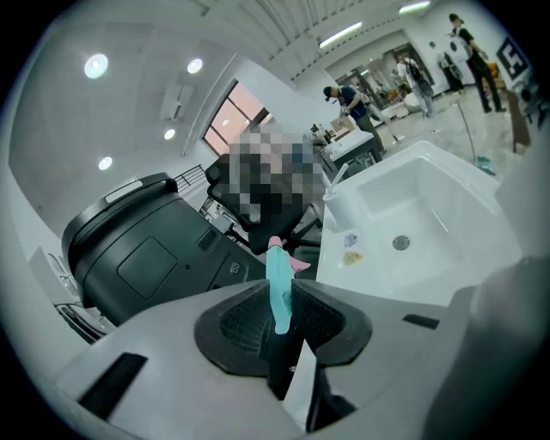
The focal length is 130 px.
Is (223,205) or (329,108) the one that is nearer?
(223,205)

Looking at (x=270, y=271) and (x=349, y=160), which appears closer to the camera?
(x=270, y=271)

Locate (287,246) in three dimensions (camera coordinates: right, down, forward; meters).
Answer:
(0.087, 0.248, 1.122)

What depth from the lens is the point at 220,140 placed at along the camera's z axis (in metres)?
5.010

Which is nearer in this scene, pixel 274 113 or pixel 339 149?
pixel 339 149

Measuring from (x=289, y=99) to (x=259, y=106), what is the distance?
4.000ft

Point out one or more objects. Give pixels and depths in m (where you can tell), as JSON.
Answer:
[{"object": "bottle", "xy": [279, 289], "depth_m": 0.112}, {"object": "dark bulky machine", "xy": [145, 257]}]

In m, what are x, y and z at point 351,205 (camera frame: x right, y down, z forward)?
(0.195, -0.033, 0.316)

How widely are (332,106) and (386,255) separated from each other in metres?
4.685

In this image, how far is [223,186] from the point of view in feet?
3.550

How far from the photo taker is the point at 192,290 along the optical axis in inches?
12.72

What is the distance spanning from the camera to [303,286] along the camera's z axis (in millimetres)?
96

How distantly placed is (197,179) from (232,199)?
6002 millimetres

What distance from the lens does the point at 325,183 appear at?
0.320 metres

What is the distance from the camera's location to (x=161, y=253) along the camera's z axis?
30.2 cm

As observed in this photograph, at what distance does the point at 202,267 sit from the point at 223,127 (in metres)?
6.166

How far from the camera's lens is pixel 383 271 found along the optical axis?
192 mm

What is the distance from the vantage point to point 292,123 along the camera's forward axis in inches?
142.42
